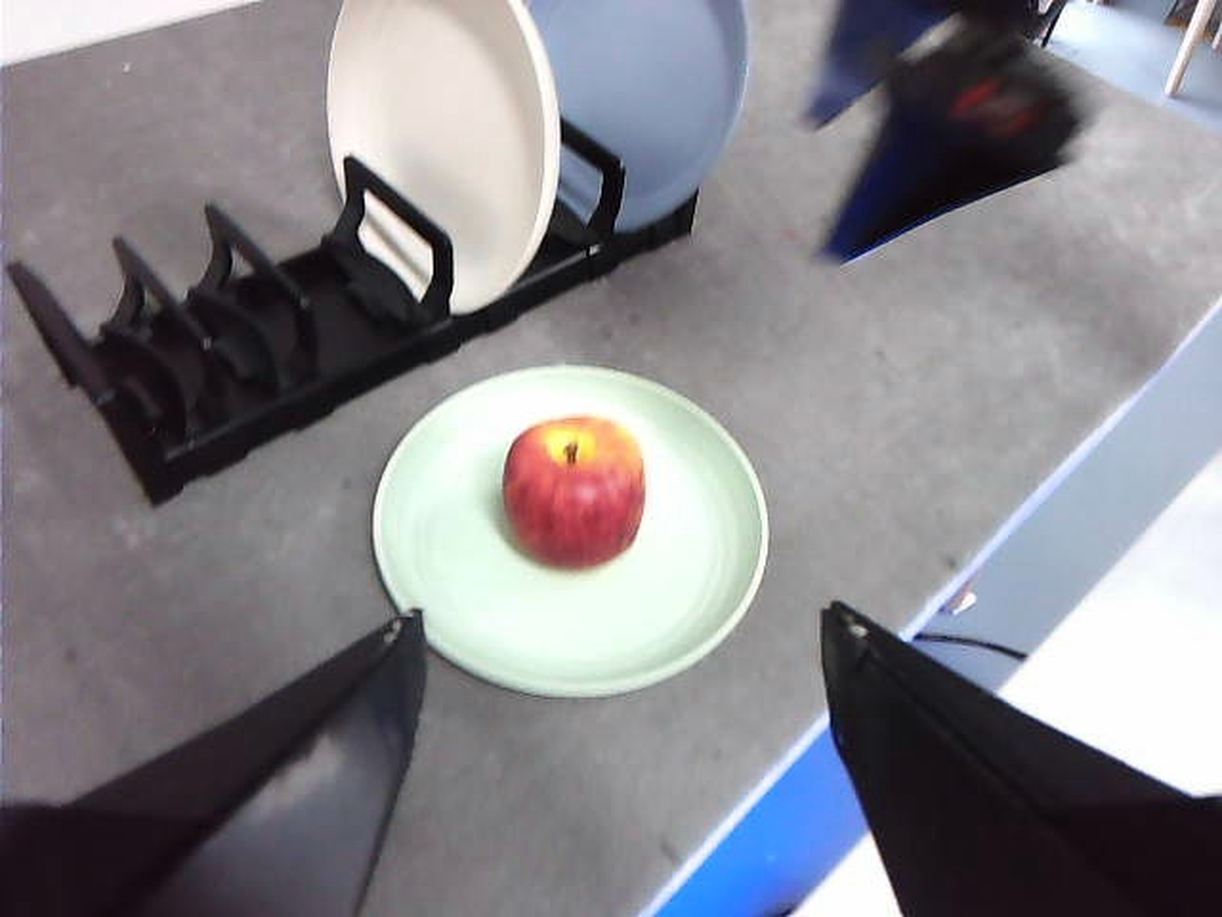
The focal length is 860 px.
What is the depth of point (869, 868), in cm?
37.0
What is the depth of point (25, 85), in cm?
67.5
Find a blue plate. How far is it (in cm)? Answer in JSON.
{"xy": [652, 71], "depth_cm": 56.7}
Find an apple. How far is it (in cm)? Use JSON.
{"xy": [575, 469], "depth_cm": 40.0}
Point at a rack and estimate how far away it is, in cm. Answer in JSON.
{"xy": [201, 377], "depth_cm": 47.6}
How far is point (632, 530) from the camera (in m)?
0.422
